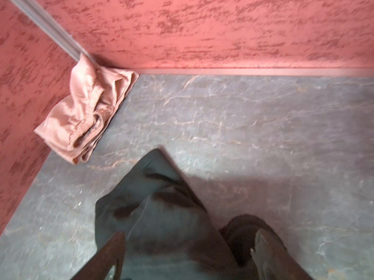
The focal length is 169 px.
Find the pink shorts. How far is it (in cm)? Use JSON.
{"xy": [85, 111], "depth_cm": 50.7}
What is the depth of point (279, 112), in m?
0.321
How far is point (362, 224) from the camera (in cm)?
22.1
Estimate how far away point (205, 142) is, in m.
0.357
